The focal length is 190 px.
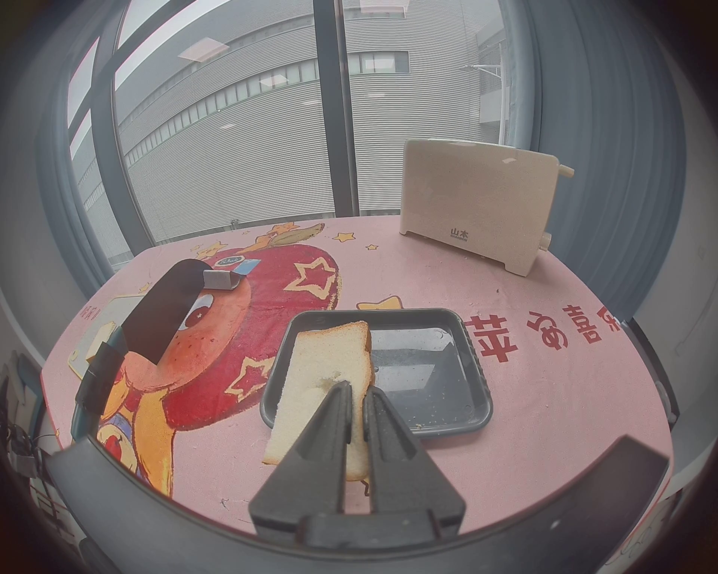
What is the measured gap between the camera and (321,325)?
0.18 metres

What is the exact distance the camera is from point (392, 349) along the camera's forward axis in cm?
15.9

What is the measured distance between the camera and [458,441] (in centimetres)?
9.8

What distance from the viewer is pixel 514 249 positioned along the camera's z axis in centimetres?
21.6

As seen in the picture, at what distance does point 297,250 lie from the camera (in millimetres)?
321

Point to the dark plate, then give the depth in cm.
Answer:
(450,317), 16.8 cm

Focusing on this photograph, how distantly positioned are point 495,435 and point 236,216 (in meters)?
1.17

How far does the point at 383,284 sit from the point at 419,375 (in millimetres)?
118

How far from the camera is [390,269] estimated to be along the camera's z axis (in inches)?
9.99

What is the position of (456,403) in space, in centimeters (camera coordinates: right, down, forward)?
(6.9, 8.1, 11.5)

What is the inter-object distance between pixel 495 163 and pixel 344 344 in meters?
0.27

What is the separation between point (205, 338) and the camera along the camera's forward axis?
0.18 meters

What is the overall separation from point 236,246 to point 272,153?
23.28 inches

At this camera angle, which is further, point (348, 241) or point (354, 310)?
point (348, 241)

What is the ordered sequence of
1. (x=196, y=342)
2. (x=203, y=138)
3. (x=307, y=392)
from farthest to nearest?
(x=203, y=138) > (x=196, y=342) > (x=307, y=392)

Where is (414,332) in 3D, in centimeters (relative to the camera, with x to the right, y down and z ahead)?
(5.0, 4.0, 17.1)

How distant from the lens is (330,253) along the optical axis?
301 millimetres

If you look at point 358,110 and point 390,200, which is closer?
point 358,110
